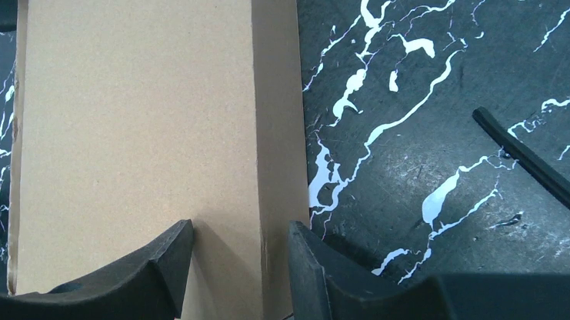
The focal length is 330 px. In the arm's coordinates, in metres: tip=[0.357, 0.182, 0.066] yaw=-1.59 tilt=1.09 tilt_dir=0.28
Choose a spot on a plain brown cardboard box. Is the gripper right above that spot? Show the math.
Plain brown cardboard box: pixel (158, 103)
Going straight down, the gripper lands at: (238, 227)
Offset right in the image ≈ -0.039 m
Offset up in the image ≈ 0.062 m
Image right, in the arm's axes = (cos(yaw), sin(yaw)) = (cos(-1.59), sin(-1.59)) = (-0.019, -1.000)
Image up, in the arm's axes = (-sin(yaw), cos(yaw)) = (1.000, -0.019)
Move = offset right × image right + offset up × image up = -0.039 × (-0.019, -1.000) + 0.062 × (1.000, -0.019) = (0.063, 0.038) m
Goal = tip + move = (0.357, 0.182) + (0.063, 0.038) = (0.420, 0.220) m
Distance to move = √(0.063² + 0.038²) = 0.074 m
Lined up (within 0.02 m)? 0.074 ≥ 0.02, so no
